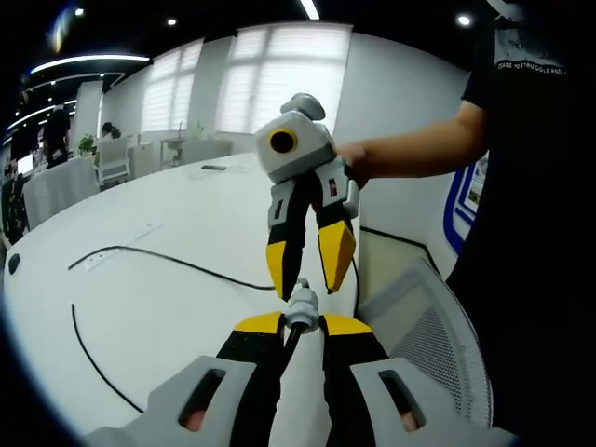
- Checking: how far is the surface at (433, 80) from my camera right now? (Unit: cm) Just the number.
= 144.4
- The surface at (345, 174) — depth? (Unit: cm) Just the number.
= 17.6
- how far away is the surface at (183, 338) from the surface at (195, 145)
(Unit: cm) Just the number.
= 165.7
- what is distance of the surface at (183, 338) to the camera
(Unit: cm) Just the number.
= 23.5
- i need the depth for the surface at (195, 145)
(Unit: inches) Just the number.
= 56.4
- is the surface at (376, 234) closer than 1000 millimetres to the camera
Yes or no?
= no
